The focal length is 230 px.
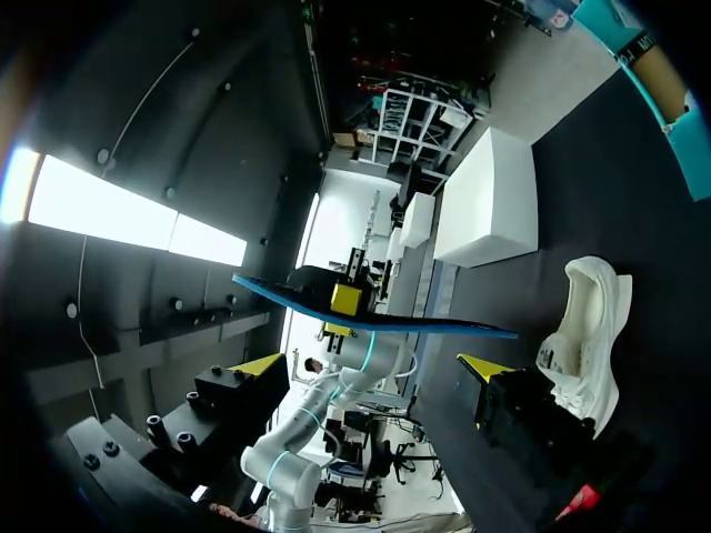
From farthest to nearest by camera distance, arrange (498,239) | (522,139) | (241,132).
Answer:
(241,132) > (522,139) > (498,239)

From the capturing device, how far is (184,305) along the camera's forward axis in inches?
92.63

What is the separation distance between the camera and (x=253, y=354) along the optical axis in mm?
4713

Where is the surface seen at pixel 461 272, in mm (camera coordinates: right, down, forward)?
(343, -3, 856)

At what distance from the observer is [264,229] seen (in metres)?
4.483

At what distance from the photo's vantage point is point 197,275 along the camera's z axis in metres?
2.558

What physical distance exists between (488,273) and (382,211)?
14.749 feet

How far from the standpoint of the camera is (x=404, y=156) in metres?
4.664

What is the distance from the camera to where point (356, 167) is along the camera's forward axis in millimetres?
4906

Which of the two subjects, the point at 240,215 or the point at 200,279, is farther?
the point at 240,215

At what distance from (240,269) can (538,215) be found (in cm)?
444.2

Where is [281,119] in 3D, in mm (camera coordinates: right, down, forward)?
(-1661, -2817, 3358)

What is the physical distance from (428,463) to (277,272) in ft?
14.863

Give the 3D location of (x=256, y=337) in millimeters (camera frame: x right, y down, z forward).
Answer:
(-2666, 1460, 4744)

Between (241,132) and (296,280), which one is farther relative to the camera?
(241,132)

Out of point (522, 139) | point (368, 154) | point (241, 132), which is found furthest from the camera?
point (368, 154)

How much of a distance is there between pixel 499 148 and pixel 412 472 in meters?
3.267

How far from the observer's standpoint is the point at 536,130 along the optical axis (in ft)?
4.355

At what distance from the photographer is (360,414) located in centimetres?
208.0

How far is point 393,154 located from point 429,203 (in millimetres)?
3403

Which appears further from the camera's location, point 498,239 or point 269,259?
point 269,259

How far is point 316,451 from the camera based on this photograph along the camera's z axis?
428.3 cm

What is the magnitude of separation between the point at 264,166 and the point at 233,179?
96.5cm
